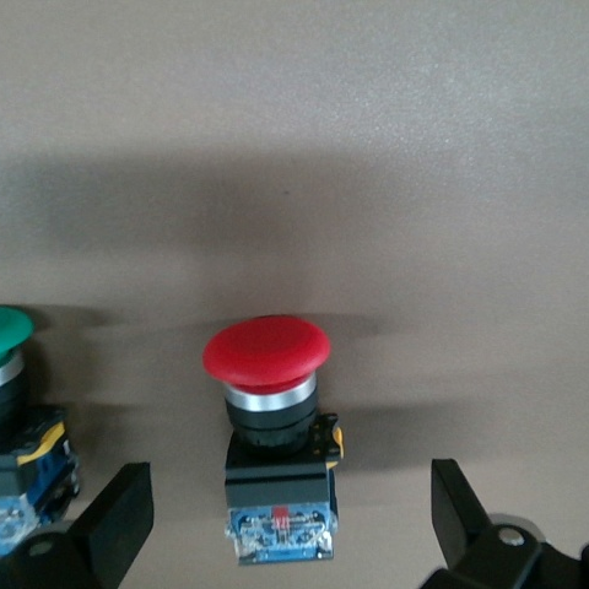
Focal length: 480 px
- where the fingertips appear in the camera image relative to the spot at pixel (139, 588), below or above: above
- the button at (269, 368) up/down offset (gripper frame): up: 4.0 cm
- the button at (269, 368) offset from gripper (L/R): left: 0.5 cm
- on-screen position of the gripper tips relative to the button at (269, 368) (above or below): below
